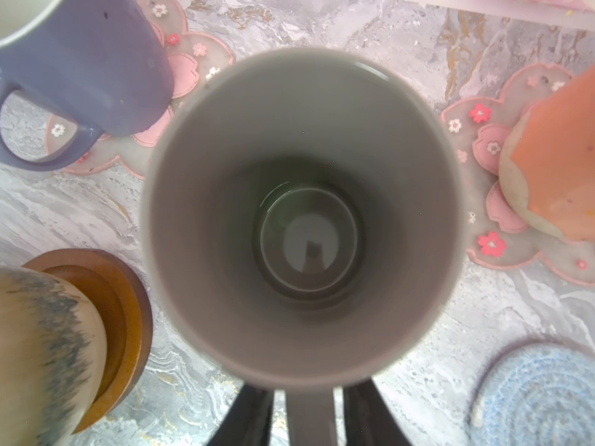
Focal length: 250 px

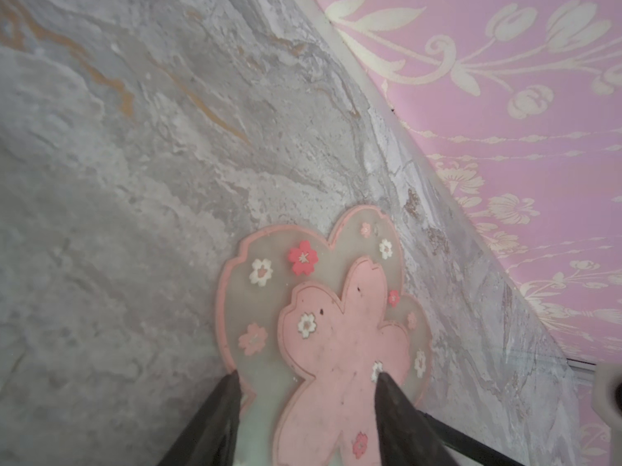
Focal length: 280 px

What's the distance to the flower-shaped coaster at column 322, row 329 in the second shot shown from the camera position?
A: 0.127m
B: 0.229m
A
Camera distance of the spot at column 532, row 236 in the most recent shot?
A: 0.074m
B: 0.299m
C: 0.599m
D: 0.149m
B
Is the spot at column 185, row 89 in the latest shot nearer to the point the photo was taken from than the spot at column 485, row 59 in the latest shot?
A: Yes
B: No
A
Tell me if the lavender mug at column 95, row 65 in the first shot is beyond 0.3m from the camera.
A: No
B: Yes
A
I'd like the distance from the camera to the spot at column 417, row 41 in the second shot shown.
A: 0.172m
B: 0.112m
A
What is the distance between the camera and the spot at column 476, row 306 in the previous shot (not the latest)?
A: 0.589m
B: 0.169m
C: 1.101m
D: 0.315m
B
